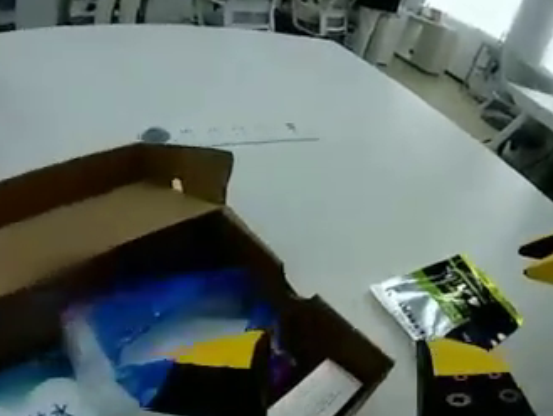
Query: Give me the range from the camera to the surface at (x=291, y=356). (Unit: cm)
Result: 23.2 centimetres
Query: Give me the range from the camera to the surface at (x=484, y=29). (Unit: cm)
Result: 352.3 centimetres
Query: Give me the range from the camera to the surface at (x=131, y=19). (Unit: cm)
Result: 223.7 centimetres
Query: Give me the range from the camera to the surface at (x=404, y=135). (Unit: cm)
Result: 62.8 centimetres
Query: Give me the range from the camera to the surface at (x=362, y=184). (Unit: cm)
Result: 47.1 centimetres
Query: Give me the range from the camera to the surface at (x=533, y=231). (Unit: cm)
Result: 47.5 centimetres
